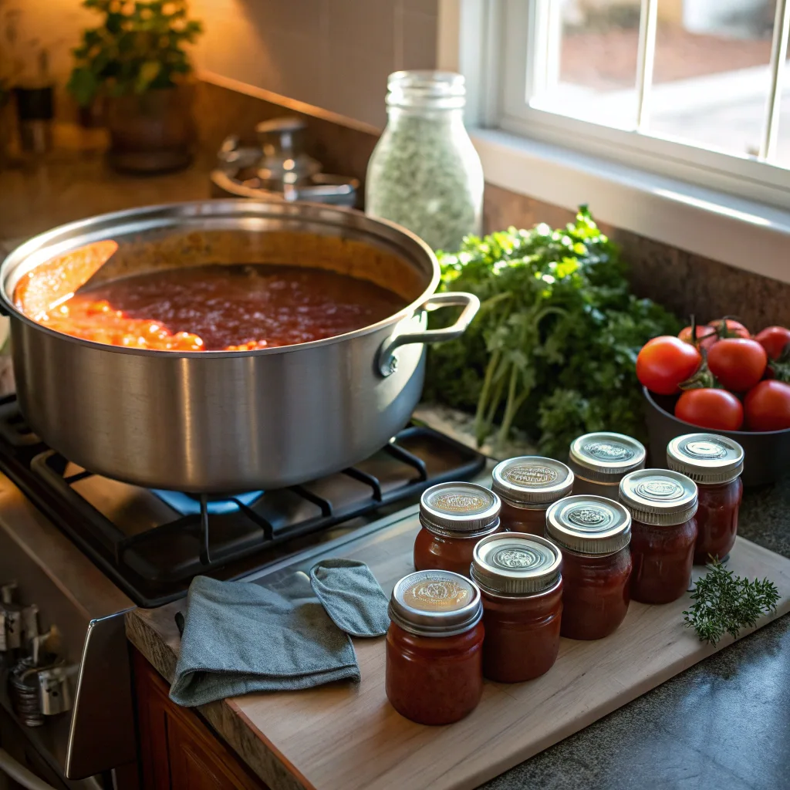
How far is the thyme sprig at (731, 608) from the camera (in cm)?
98.7
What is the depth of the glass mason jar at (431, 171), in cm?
158.2
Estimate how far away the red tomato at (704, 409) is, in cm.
117.2
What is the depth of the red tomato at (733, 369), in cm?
119.9
